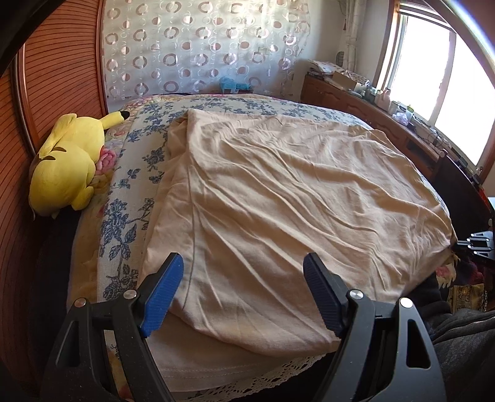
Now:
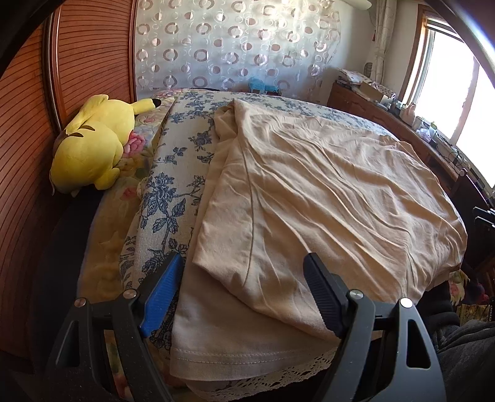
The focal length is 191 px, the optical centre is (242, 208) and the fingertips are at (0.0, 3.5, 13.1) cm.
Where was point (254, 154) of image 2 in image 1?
[199, 170]
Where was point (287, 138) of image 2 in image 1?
[237, 146]
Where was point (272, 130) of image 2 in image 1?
[222, 138]
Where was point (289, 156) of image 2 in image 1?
[236, 167]
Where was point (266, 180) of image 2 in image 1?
[207, 198]
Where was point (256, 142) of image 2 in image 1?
[203, 156]
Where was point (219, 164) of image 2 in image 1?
[167, 184]
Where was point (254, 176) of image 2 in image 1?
[196, 195]
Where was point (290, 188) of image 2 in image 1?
[233, 203]
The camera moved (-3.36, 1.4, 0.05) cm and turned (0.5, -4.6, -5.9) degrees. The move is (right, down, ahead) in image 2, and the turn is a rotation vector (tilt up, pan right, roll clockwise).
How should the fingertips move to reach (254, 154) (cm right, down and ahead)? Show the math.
In image 1: (199, 170)
Lens distortion: small
Without the rotation = (199, 170) rotated by (-0.5, 4.6, 5.9) degrees = (219, 169)
Disparity in x = 219 - 254 = -35 px
Pixels from centre = 219 - 242 = -23 px
Depth = (focal length × move right - pixels from centre × move ahead) / disparity = (191 × (-3.36) - (-23) × 0.05) / (-35) = (-641.76 - (-1.15)) / (-35) = -640.61 / (-35) = 18.3 cm
Right of the camera = (x - centre x) × depth / focal length = (254 - 242) × 18.3 / 191 = 1.1 cm
Down from the camera = (y - centre y) × depth / focal length = (154 - 208) × 18.3 / 191 = -5.2 cm
Offset = (right, down, depth) - fingertips = (1.1, -5.2, 18.3) - (0.0, 3.5, 13.1) = (1.1, -8.7, 5.2) cm
Would the fingertips close on that exact spot? no
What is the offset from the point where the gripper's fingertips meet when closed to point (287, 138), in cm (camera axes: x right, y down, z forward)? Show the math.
In image 1: (237, 146)
Lens distortion: too large to triangulate
Depth by eye ≈ 21.8 cm
Right of the camera ≈ 5.4 cm
Down from the camera ≈ -8.5 cm
Offset = (right, down, depth) - fingertips = (5.4, -8.5, 21.8) - (0.0, 3.5, 13.1) = (5.4, -12.0, 8.7) cm
Would the fingertips close on that exact spot? no
